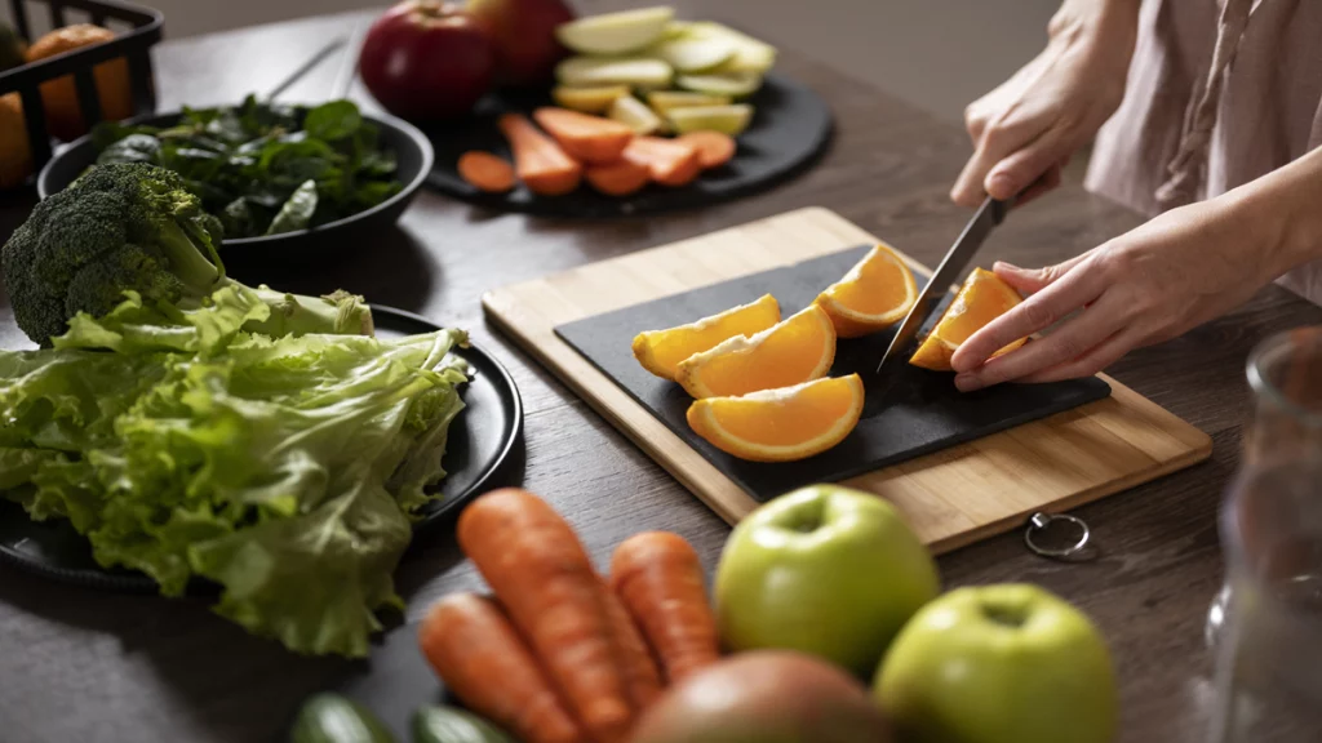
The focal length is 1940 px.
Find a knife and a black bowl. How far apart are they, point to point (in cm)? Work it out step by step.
Knife: at (943, 280), depth ≈ 100.5 cm
Black bowl: at (287, 244), depth ≈ 102.7 cm
Difference in the image plane ≈ 34.4 cm
Depth difference = 102.7 − 100.5 = 2.2 cm
Distance = √(difference in the image plane² + depth difference²) = √(34.4² + 2.2²) = 34.5 cm
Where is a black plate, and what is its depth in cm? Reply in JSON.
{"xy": [884, 413], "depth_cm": 91.3}
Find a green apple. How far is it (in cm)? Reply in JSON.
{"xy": [821, 578], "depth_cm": 72.0}
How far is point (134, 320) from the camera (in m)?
0.85
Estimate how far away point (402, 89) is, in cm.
125.0
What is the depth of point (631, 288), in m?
1.05
